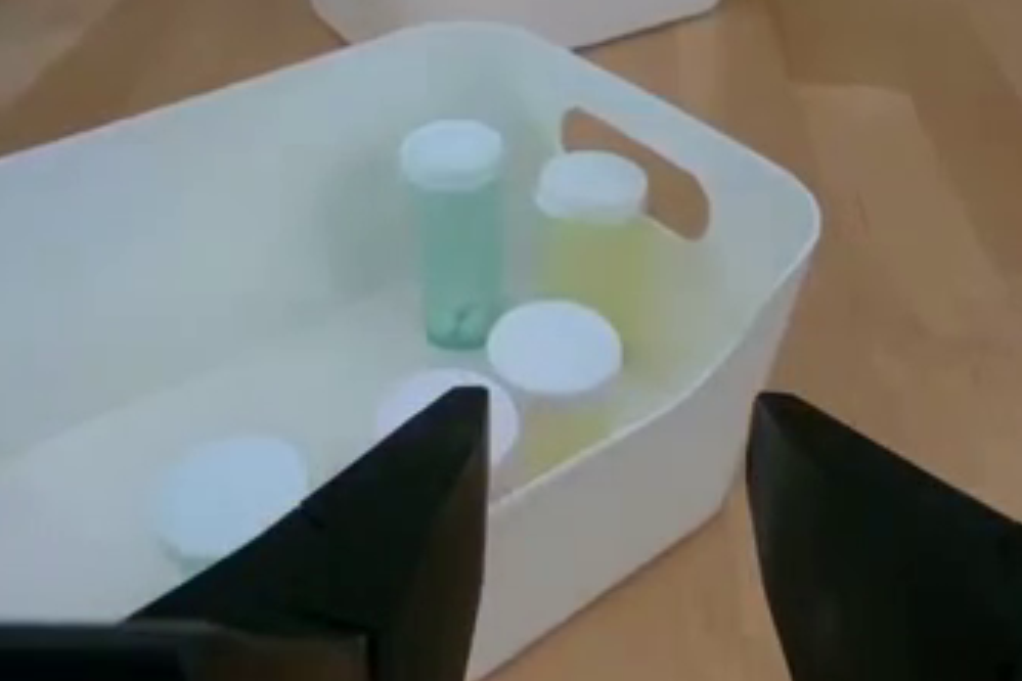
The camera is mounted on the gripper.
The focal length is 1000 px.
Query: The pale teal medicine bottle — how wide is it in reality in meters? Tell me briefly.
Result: 0.022 m or so.
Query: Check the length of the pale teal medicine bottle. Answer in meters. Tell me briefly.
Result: About 0.067 m, I think.
